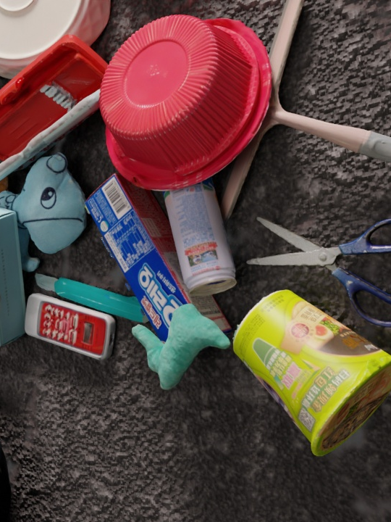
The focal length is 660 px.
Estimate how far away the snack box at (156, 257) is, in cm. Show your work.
Edges: (140, 188), (223, 331)
Physical size ≈ 17.8 cm
Apparent size = √((223 − 140)² + (331 − 188)²) = 165 px
Depth = focal length × physical size ÷ apparent size = 660 × 17.8 ÷ 165 = 71.2 cm
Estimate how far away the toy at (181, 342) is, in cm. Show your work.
Edges: (148, 366), (217, 325)
Physical size ≈ 7.9 cm
Apparent size = √((217 − 148)² + (366 − 325)²) = 80 px
Depth = focal length × physical size ÷ apparent size = 660 × 7.9 ÷ 80 = 65.2 cm
